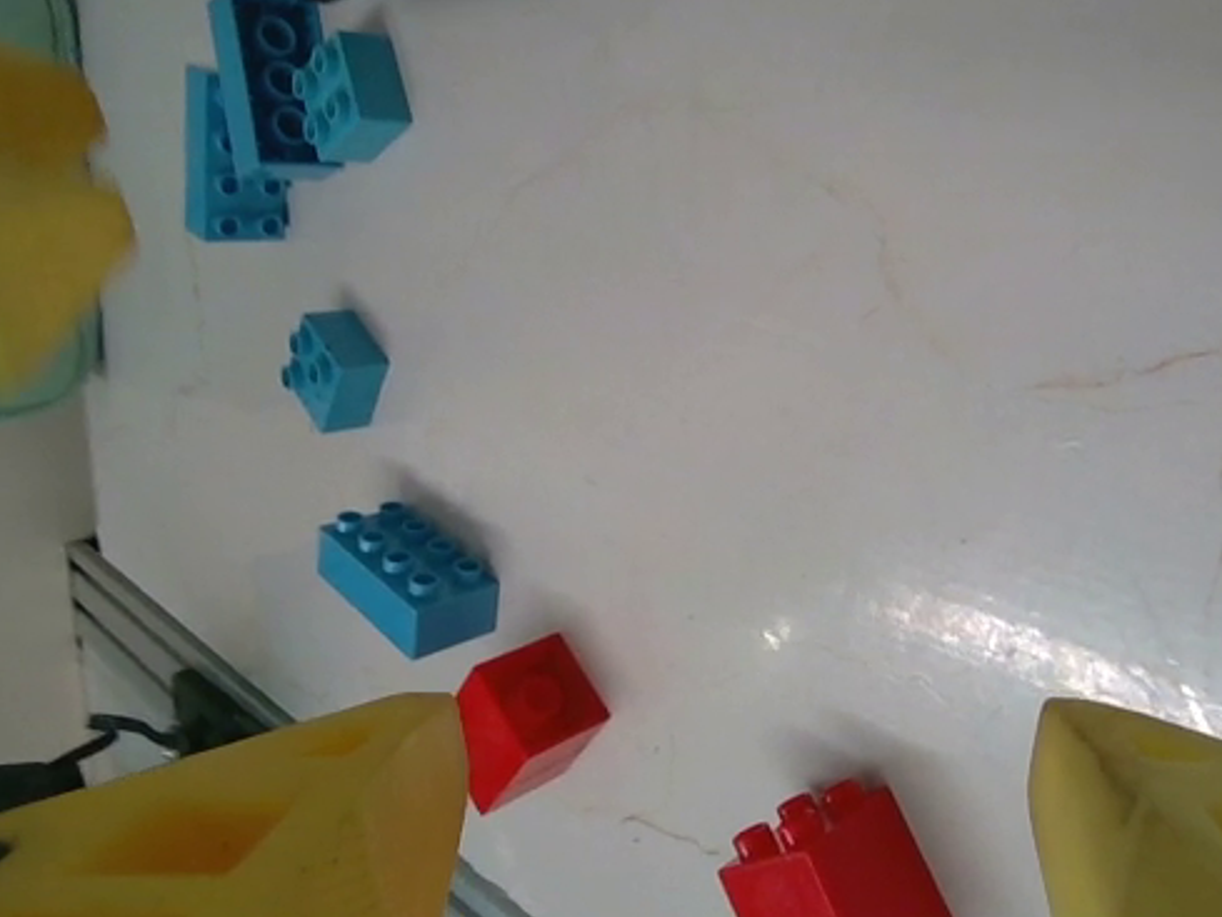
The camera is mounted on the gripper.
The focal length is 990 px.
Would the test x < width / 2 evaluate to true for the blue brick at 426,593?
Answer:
yes
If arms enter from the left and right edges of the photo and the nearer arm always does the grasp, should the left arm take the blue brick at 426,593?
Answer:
yes
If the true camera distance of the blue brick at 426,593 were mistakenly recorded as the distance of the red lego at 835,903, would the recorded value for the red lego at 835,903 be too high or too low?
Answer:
too high
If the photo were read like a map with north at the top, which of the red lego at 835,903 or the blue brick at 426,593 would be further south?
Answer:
the red lego
